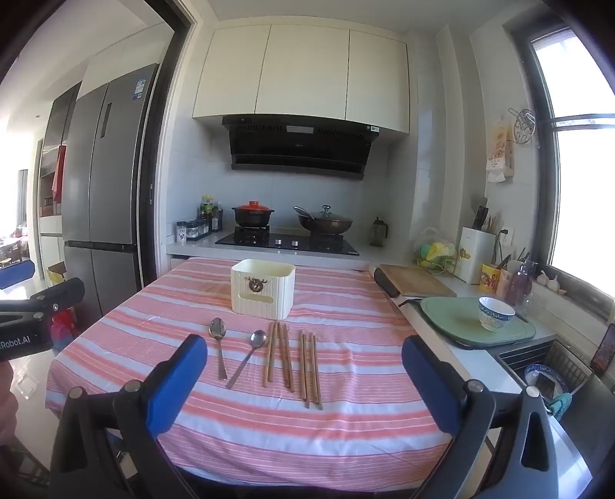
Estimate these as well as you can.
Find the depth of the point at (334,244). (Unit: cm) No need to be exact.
131 cm from the camera.
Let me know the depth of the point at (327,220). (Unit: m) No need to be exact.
Depth: 1.23 m.
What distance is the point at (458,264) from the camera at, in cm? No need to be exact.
It's 96 cm away.
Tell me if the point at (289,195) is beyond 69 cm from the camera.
Yes.
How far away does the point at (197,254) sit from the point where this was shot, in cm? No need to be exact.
Approximately 109 cm.
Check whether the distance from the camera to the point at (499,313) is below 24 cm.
No.
